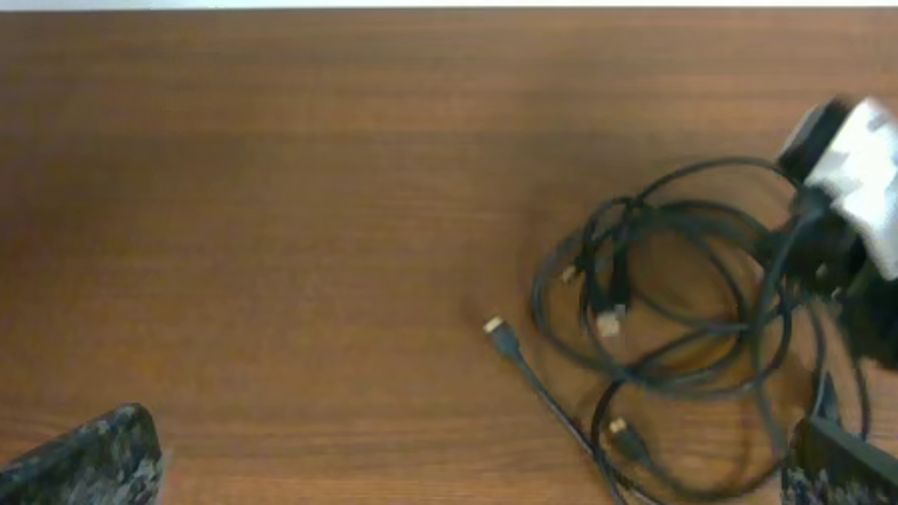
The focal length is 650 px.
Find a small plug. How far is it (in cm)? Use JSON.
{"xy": [628, 443], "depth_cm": 42.9}
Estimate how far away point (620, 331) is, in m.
0.468
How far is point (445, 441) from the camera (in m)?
0.433
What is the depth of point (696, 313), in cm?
47.4
